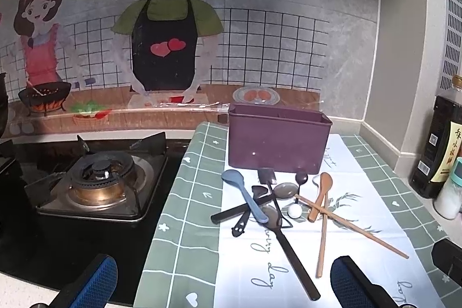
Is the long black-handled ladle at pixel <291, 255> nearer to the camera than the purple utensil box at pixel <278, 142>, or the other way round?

The long black-handled ladle.

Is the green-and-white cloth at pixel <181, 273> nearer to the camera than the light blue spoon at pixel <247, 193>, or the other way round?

The green-and-white cloth.

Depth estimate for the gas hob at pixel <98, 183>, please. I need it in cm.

36.2 cm.

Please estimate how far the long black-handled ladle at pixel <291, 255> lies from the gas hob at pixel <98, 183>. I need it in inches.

11.8 in.

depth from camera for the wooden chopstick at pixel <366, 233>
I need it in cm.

32.5 cm.

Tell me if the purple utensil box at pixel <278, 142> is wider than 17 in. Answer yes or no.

No.

